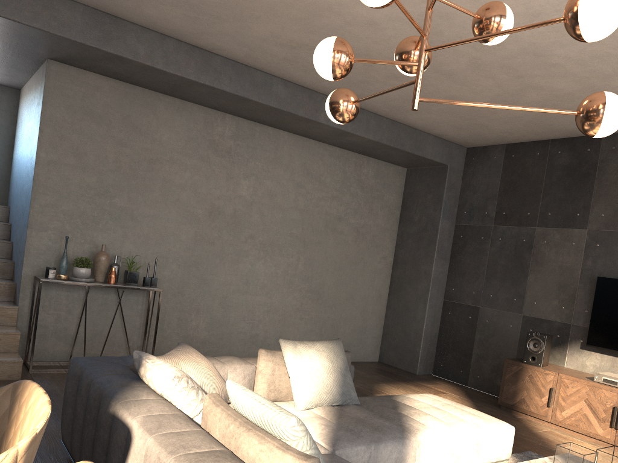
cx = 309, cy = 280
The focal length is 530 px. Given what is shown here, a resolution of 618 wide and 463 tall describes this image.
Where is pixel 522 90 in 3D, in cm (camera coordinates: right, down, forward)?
(189, -168, 471)

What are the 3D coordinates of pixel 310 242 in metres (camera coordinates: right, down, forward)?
(0.02, -0.47, 6.65)

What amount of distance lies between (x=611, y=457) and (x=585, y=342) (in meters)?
3.26

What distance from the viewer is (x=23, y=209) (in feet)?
16.6

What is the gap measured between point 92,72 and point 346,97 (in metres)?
3.21

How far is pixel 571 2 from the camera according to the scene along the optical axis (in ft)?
5.96

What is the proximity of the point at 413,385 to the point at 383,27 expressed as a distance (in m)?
4.00

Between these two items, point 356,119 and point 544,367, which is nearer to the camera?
point 544,367

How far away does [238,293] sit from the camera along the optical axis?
6140 millimetres

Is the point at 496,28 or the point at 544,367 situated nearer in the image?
the point at 496,28

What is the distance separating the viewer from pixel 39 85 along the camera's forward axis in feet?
16.3

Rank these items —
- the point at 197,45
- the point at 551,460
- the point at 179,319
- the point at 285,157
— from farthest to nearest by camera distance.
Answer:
the point at 285,157 → the point at 179,319 → the point at 197,45 → the point at 551,460

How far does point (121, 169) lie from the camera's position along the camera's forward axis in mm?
5217

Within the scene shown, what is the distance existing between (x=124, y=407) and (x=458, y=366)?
5.29m

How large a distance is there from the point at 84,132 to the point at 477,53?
352cm

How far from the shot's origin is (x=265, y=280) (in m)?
6.33

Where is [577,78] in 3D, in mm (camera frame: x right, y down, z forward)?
(2153, -1620, 4277)

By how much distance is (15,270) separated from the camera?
513cm

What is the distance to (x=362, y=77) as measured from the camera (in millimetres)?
4946

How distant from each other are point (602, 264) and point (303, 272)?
3.30 m

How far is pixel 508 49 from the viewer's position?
3.93 meters

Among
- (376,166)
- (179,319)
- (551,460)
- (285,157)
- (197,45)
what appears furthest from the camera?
(376,166)
